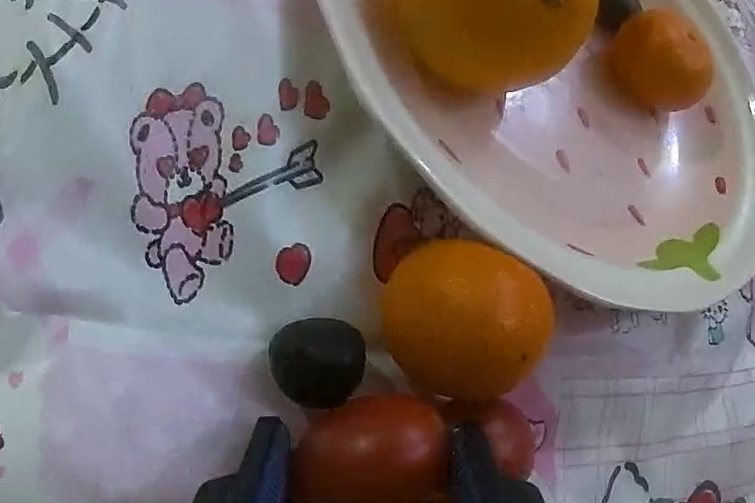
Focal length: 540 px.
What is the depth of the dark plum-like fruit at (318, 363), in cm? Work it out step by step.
Actual size ≈ 2.3 cm
Opposite edges: (269, 363), (366, 363)
Size in the image = 366 − 269 = 97 px
Distance from the camera = focal length × actual size / size in the image = 540 × 2.3 / 97 = 12.8 cm
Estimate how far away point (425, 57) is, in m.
0.142
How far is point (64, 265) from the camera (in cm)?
10.9
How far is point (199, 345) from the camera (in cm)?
12.3
